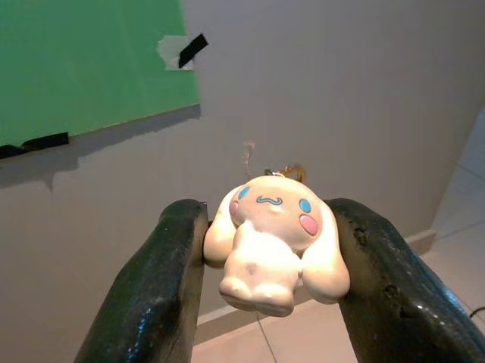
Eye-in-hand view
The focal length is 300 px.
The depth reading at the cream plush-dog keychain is 8 cm.
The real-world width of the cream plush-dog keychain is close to 4 cm.
